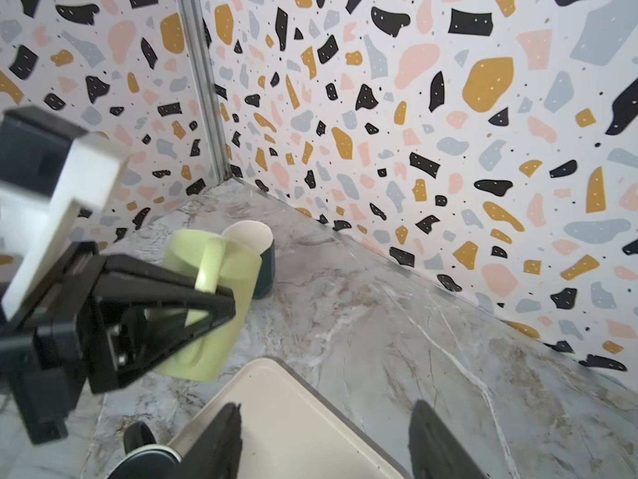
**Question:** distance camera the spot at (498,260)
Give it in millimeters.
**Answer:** 505 mm

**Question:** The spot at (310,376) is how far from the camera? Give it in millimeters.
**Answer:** 453 mm

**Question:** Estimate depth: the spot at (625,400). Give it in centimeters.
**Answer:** 43.8 cm

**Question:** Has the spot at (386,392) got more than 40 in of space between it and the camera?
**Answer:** No

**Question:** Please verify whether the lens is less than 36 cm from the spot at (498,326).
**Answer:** No

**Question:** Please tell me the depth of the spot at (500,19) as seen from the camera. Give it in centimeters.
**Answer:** 35.9 cm

